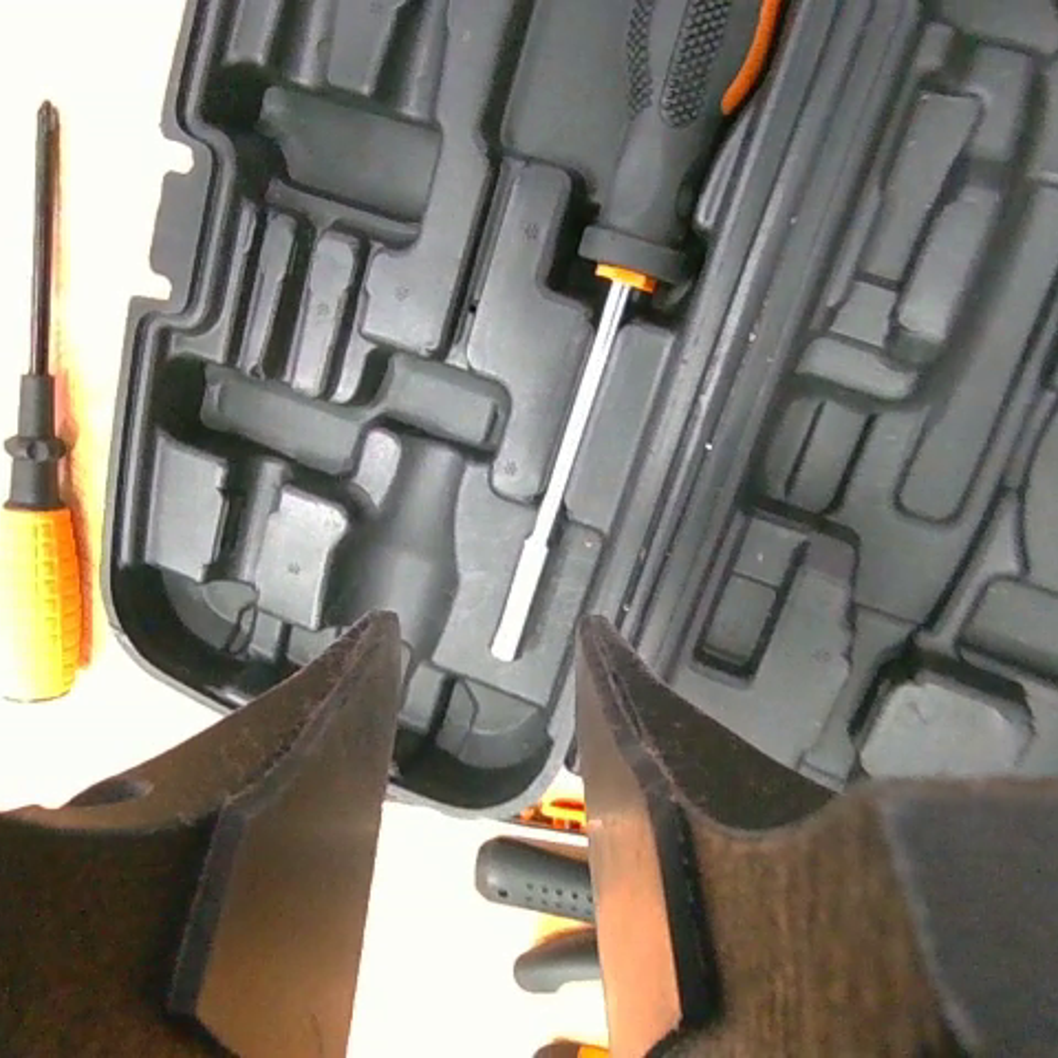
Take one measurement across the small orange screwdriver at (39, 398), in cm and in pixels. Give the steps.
True span ≈ 18.5 cm
Endpoints: (39, 106), (39, 699)
Span in pixels = 699 − 106 = 593 px
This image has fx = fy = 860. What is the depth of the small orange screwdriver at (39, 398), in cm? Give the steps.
Distance = focal length × true span / span in pixels = 860 × 18.5 / 593 = 26.8 cm
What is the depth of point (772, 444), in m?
0.201
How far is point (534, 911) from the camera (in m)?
0.256
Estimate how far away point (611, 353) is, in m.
0.206
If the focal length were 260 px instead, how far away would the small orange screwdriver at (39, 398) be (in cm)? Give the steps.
Distance = focal length × true span / span in pixels = 260 × 18.5 / 593 = 8.1 cm
